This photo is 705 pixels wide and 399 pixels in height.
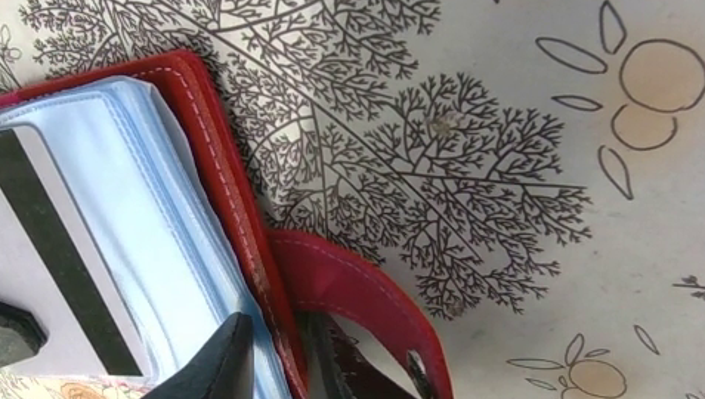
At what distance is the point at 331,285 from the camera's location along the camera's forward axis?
0.133m

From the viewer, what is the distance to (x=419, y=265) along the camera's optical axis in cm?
12.7

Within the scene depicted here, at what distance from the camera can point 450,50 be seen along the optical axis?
0.101m

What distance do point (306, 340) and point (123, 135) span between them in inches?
2.36

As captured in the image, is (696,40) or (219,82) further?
(219,82)

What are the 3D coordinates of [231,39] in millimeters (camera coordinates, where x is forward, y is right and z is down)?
(117, -22, -29)

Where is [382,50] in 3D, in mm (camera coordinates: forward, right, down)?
(106, 4, -24)

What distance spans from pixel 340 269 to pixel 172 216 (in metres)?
0.038

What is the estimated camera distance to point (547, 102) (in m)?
0.099

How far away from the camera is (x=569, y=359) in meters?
0.124

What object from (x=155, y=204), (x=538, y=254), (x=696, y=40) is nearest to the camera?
(x=696, y=40)

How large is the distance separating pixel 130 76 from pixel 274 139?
3.2 cm

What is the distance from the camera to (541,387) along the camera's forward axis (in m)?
0.130

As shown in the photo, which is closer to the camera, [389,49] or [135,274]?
[389,49]

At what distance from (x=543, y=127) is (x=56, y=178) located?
105 millimetres

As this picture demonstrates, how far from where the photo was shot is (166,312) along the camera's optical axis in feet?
0.511

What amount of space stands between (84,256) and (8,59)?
0.050 m

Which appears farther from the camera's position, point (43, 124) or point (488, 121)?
point (43, 124)

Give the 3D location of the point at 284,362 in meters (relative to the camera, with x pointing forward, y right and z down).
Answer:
(0.149, -0.016, 0.039)

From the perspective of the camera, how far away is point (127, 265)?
0.496 ft

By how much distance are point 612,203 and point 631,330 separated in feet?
0.085

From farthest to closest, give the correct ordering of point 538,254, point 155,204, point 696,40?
point 155,204
point 538,254
point 696,40

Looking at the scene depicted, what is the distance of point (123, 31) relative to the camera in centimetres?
12.6
